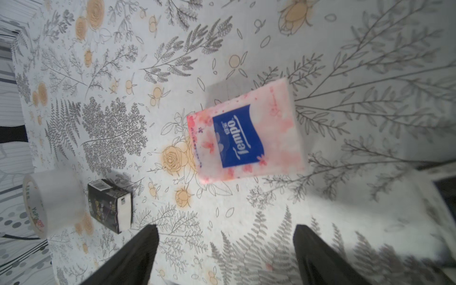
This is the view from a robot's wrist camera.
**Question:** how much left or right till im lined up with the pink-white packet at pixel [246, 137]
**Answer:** Right 1.2 centimeters

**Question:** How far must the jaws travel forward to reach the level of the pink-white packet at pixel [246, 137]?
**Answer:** 2.8 centimeters

